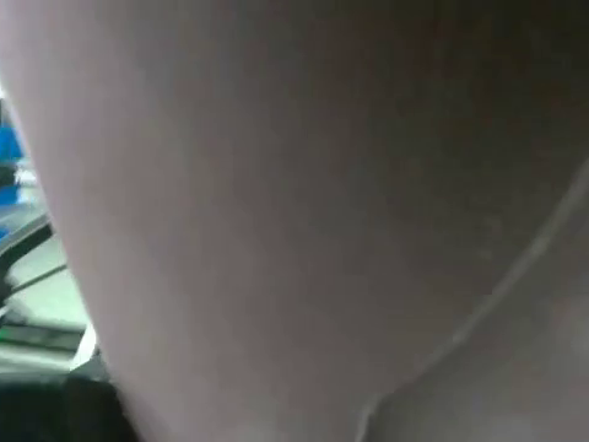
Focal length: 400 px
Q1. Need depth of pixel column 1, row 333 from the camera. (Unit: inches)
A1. 28.0 inches

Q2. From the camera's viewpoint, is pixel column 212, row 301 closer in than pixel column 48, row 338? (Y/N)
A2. Y

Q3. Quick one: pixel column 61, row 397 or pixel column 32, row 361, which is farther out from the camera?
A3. pixel column 32, row 361

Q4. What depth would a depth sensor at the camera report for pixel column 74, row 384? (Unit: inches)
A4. 1.4 inches

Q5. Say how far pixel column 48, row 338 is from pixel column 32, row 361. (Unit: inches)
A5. 2.4 inches

